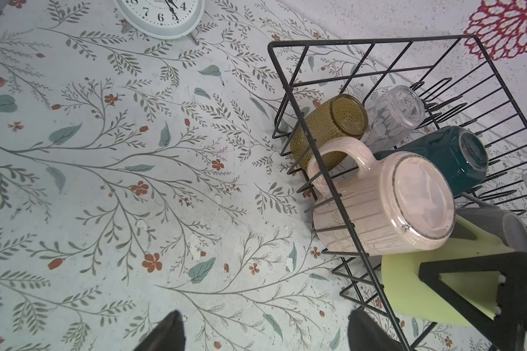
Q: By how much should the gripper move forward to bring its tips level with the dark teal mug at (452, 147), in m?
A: Roughly 0.172 m
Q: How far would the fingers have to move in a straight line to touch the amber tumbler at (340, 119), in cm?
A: Roughly 19.9 cm
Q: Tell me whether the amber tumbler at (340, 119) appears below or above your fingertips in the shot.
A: Above
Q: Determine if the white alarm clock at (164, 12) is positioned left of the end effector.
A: Yes
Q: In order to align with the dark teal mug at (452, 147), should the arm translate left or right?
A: Right
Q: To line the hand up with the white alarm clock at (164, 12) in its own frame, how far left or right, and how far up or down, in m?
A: Left by 0.125 m, then up by 0.142 m
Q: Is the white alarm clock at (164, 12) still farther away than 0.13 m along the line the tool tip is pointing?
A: Yes
